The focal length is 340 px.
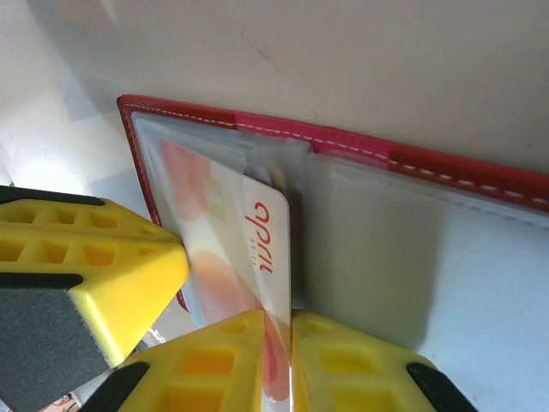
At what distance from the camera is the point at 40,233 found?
103 millimetres

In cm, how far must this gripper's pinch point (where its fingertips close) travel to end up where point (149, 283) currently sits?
4.5

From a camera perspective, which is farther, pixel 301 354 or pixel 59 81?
pixel 59 81

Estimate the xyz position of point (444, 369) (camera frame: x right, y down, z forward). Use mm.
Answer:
(36, 34, 69)

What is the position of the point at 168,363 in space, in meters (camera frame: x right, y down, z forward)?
(-0.020, 0.030, 0.063)

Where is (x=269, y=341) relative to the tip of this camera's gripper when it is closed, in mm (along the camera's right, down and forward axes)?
(-2, 6, 3)

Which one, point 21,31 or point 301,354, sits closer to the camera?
point 301,354

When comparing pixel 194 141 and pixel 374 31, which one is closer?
pixel 374 31

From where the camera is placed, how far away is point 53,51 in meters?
0.165

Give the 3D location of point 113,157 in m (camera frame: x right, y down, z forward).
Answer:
(-0.079, -0.024, 0.166)

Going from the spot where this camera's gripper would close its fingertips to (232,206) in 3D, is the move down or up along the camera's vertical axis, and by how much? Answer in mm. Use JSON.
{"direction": "up", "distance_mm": 34}

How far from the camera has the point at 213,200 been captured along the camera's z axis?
0.092m

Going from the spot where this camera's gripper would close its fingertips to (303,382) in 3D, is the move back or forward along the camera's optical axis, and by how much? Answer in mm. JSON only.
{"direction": "back", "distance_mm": 34}

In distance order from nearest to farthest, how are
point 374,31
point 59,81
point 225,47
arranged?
point 374,31 < point 225,47 < point 59,81

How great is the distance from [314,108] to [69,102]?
0.165 meters

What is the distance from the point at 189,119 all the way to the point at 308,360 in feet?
0.234

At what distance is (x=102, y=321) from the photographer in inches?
3.81

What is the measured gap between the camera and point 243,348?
0.069 metres

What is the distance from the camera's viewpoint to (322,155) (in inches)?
2.74

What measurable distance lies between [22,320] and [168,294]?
0.139ft

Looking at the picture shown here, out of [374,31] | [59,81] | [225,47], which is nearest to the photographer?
[374,31]

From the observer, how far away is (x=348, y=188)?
2.61 inches

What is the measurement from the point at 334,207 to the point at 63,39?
15.4cm

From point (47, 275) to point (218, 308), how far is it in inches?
2.18

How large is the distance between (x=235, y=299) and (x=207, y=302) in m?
0.026

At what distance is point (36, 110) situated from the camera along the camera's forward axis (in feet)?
0.782

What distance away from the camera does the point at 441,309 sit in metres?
0.065
